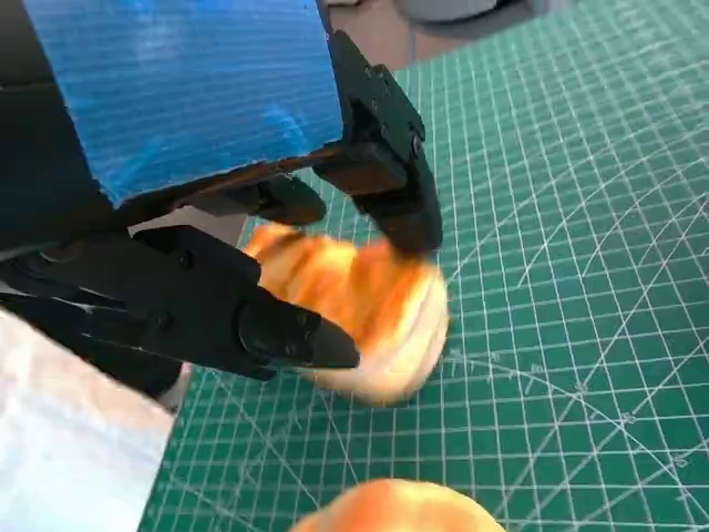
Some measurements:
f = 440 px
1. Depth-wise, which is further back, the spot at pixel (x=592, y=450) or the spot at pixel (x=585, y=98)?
spot at pixel (x=585, y=98)
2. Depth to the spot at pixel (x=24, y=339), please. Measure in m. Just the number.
0.390
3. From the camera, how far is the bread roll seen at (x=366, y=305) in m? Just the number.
0.160
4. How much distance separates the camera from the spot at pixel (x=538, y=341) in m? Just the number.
0.169
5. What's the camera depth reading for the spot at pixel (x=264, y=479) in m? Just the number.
0.181
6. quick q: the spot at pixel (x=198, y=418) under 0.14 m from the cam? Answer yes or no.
No
